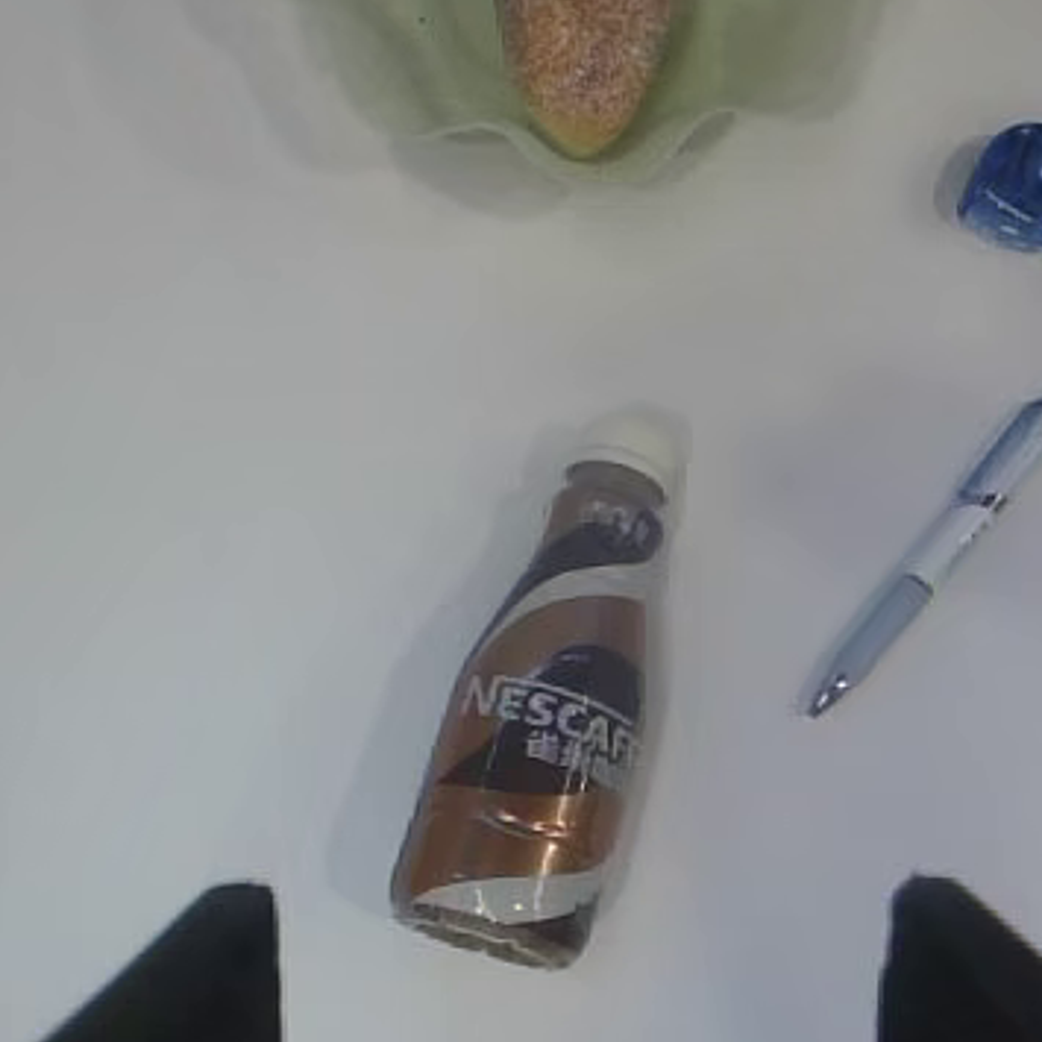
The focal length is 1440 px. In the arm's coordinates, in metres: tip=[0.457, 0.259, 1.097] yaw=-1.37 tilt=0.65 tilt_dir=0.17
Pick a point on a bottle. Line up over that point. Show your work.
Bottle: at (544, 720)
Going straight down, the gripper lands at: (540, 1010)
Offset right in the picture ≈ -0.001 m
Offset up in the picture ≈ 0.077 m
Picture right, in the arm's axes = (cos(yaw), sin(yaw)) = (cos(-1.37), sin(-1.37)) = (0.199, -0.980)
Picture up, in the arm's axes = (-sin(yaw), cos(yaw)) = (0.980, 0.199)
Move = offset right · picture right + offset up · picture up = -0.001 · (0.199, -0.980) + 0.077 · (0.980, 0.199) = (0.075, 0.016) m
New position = tip + move = (0.457, 0.259) + (0.075, 0.016) = (0.532, 0.275) m
Distance to move = √(0.075² + 0.016²) = 0.077 m
Lined up already (within 0.02 m)? 0.077 ≥ 0.02, so no
